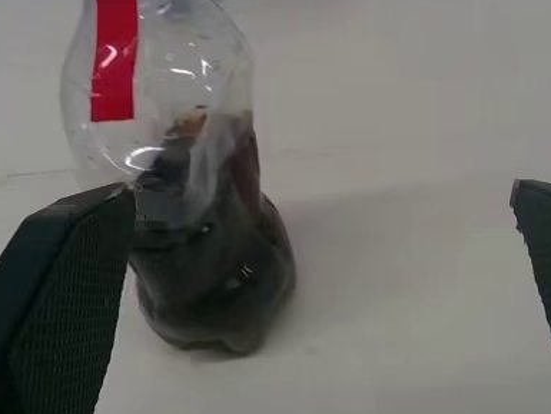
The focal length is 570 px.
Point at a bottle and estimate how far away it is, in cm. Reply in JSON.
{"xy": [156, 89], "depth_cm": 15.1}
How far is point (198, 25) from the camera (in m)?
0.158
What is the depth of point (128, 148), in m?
0.151
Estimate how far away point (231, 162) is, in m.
0.175
